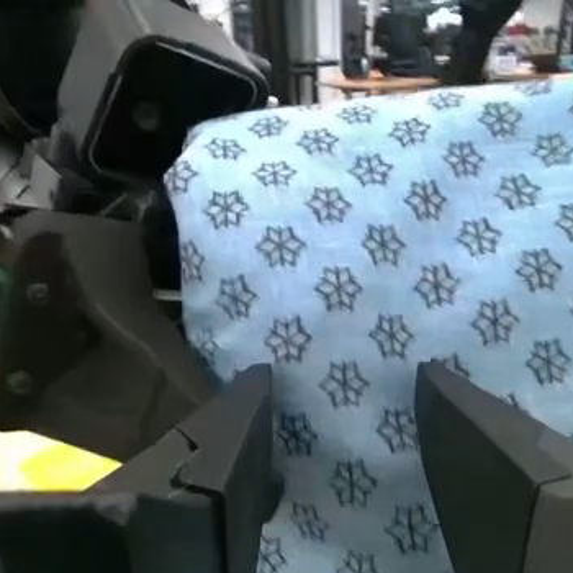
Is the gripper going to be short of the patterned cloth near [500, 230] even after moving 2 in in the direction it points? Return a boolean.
false
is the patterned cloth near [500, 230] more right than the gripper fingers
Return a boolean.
true
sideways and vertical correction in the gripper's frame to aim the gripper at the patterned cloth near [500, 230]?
right: 1.5 in, up: 1.1 in
